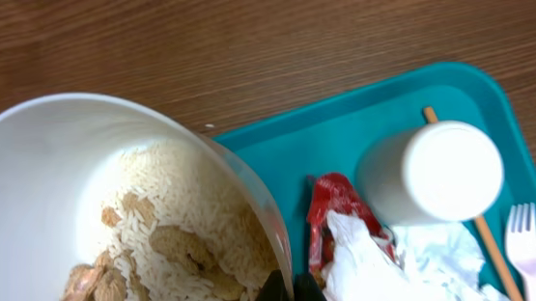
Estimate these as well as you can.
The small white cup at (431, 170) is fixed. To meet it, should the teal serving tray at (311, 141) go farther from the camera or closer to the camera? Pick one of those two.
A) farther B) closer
B

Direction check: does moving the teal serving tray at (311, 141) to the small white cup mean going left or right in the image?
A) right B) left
A

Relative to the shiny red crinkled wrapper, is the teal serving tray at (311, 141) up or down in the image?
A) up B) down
A

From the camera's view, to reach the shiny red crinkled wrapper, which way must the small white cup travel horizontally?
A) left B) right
A

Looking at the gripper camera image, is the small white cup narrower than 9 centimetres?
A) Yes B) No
A

